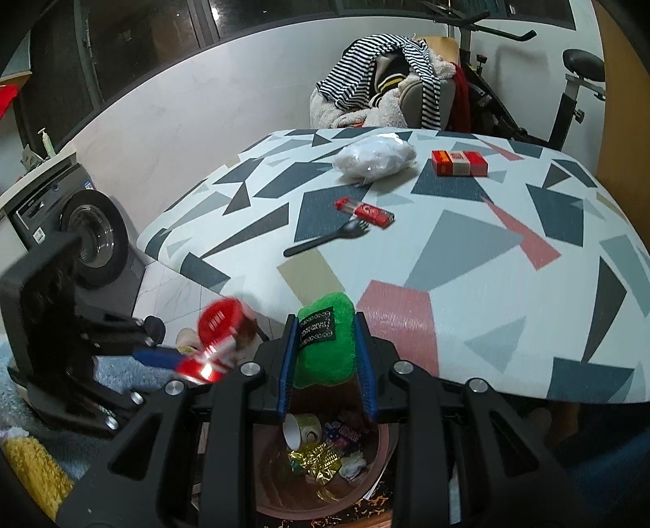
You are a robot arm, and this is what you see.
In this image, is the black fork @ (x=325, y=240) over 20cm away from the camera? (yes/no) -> Yes.
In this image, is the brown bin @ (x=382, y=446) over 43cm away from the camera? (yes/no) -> No.
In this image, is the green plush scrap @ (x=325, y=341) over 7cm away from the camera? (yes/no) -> Yes.
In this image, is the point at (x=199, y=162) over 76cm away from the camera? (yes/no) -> Yes.
